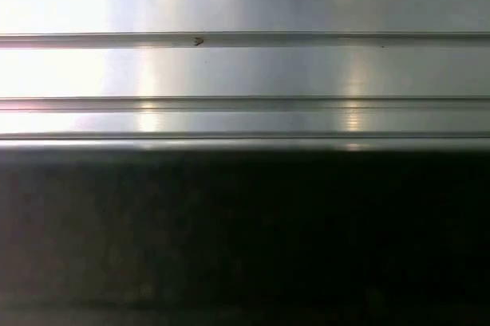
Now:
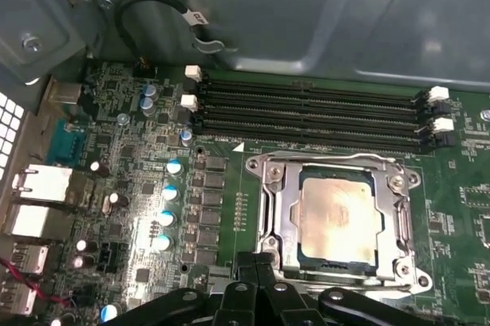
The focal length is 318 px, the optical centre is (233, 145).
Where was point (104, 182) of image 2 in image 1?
out of view
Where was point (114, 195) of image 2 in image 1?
out of view
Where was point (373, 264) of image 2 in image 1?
out of view
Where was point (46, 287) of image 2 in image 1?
out of view
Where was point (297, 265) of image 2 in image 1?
out of view
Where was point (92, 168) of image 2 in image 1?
out of view
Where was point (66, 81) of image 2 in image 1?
out of view
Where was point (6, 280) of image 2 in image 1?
out of view
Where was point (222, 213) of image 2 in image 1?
out of view
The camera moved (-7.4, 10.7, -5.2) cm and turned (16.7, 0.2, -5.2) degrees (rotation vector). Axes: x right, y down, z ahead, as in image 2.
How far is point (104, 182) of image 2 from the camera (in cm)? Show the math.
Match in image 1: out of view, so can't triangulate
Depth ≈ 18.1 cm
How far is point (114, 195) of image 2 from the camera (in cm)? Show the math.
Match in image 1: out of view, so can't triangulate
Depth ≈ 16.8 cm
